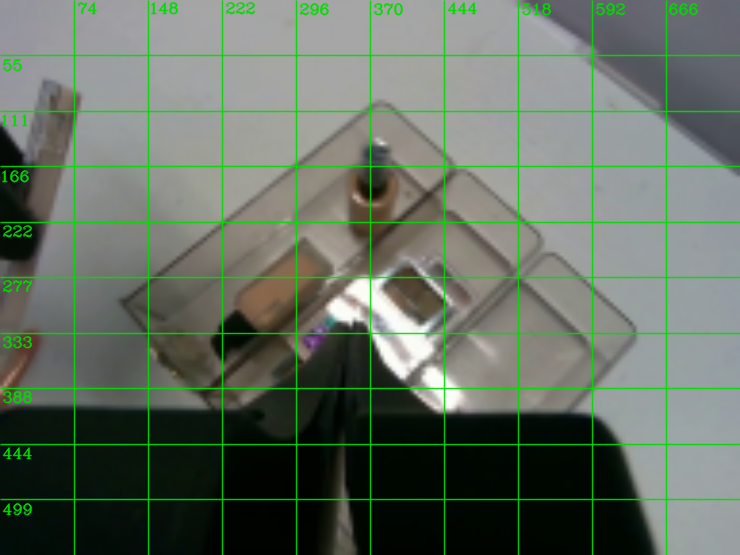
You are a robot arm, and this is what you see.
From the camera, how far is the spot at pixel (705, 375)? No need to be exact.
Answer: about 13 inches
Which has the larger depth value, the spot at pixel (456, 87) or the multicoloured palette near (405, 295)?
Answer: the spot at pixel (456, 87)
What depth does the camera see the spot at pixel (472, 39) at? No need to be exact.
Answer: about 17 inches
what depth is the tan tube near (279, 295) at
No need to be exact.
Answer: about 12 inches
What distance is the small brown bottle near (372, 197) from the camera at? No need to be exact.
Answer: about 12 inches
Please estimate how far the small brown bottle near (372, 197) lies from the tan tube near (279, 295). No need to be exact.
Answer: about 4 inches
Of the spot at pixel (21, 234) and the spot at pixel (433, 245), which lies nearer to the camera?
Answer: the spot at pixel (21, 234)
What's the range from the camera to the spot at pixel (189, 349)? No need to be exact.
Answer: about 12 inches
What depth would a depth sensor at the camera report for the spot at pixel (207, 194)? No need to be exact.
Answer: about 15 inches
